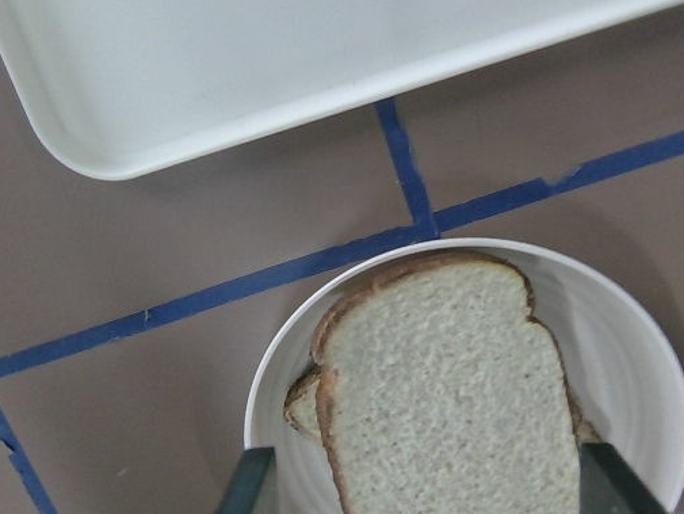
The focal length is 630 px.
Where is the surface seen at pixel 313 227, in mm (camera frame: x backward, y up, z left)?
(-288, 14, 13)

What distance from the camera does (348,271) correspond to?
0.272 m

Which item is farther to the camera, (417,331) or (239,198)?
(239,198)

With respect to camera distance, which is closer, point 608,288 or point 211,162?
point 608,288

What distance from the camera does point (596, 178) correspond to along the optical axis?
266 mm

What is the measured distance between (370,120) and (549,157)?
0.079m

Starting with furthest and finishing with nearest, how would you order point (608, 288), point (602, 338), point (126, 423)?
point (126, 423), point (602, 338), point (608, 288)

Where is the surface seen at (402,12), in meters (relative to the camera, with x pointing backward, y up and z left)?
(-0.252, 0.099, -0.025)

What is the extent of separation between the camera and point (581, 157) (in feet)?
0.865

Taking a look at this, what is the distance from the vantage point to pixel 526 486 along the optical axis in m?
0.272

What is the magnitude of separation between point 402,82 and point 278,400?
15.6 cm

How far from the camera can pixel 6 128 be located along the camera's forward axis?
290 mm

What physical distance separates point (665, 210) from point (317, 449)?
195 millimetres

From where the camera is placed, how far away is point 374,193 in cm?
28.0

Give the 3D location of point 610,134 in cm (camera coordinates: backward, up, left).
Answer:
(-25.9, 5.2, -11.3)

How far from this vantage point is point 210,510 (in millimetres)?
341

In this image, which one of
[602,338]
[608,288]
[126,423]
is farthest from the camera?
[126,423]

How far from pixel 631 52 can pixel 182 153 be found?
19.3cm

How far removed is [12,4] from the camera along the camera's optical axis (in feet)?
0.882

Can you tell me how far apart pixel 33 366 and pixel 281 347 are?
0.445ft

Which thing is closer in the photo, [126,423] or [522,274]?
[522,274]

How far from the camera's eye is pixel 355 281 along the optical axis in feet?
0.882

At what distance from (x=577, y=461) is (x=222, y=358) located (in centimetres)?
17.1
